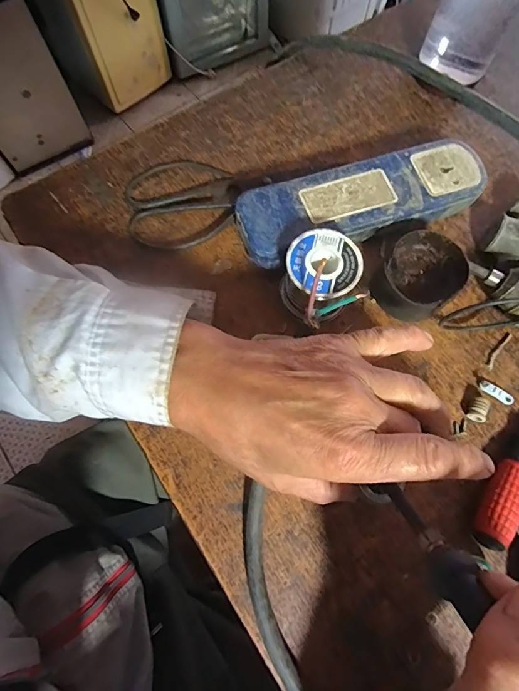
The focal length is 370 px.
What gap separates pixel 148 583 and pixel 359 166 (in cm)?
52.7

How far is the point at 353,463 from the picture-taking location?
0.577 ft

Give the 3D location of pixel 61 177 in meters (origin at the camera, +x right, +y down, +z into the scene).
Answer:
(-0.172, -0.146, 0.323)

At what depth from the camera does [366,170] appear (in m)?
0.299

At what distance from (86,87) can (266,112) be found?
54.11 inches

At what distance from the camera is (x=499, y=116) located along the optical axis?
33.7cm

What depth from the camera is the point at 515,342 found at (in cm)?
29.2

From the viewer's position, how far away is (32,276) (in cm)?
22.8

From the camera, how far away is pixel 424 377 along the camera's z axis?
0.937 ft

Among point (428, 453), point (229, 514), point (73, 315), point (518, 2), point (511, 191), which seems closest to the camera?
point (428, 453)

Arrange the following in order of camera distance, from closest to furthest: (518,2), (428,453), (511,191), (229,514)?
(428,453) < (229,514) < (518,2) < (511,191)

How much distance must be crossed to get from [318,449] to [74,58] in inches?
60.56

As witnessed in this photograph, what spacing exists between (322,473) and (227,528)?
0.107 metres

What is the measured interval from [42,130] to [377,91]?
117.2 cm

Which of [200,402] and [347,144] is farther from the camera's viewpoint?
[347,144]

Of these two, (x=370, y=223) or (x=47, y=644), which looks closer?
(x=370, y=223)

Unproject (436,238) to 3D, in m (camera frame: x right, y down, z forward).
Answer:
(0.133, -0.081, 0.280)

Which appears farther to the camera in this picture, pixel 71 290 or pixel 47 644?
pixel 47 644

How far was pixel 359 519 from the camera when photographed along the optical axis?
0.830 feet

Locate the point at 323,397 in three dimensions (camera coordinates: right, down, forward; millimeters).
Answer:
(32, 26, 186)

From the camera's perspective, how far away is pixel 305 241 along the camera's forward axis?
0.858 feet

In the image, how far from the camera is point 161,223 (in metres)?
0.316

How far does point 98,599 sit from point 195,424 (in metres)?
0.307
